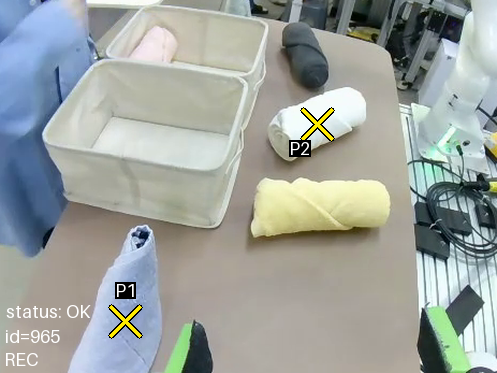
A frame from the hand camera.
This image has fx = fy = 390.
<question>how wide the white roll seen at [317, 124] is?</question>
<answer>Somewhere near 89 mm.</answer>
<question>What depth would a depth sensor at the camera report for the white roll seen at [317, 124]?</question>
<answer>That's 691 mm.</answer>
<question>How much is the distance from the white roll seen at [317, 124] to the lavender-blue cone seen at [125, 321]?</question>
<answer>The distance is about 472 mm.</answer>
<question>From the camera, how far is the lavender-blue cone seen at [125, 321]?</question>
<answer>Depth: 408 mm.</answer>
